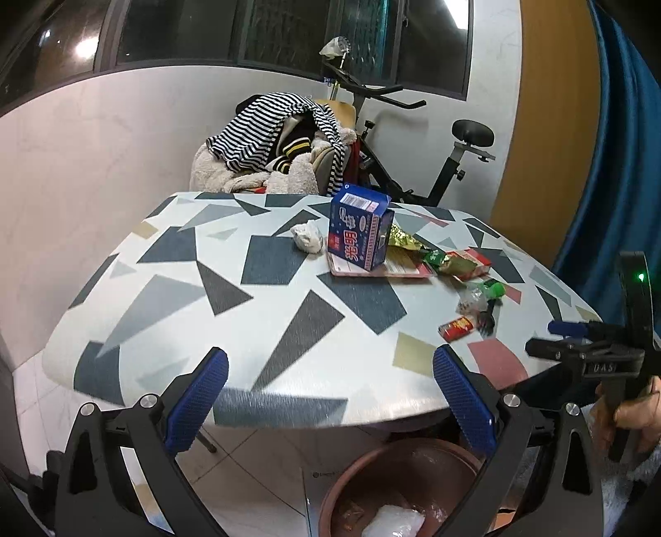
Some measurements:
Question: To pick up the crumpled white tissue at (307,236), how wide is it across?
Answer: 4.5 cm

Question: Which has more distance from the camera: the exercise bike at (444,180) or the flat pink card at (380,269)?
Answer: The exercise bike

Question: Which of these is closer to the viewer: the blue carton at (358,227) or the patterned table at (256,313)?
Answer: The patterned table

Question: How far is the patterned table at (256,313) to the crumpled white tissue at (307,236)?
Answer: 14.9 cm

